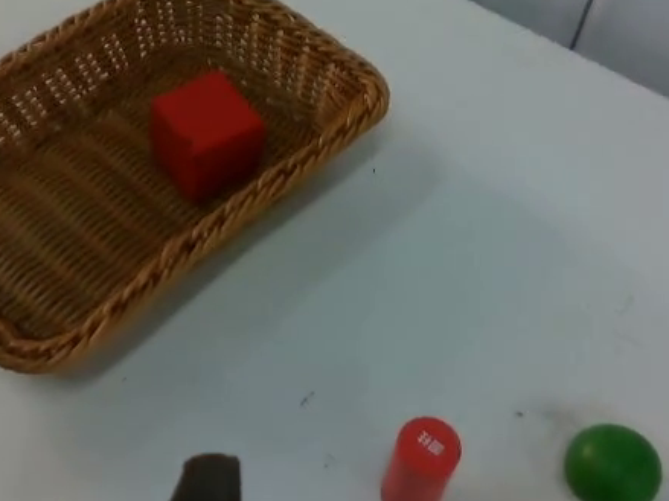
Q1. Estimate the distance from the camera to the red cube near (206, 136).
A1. 0.521 m

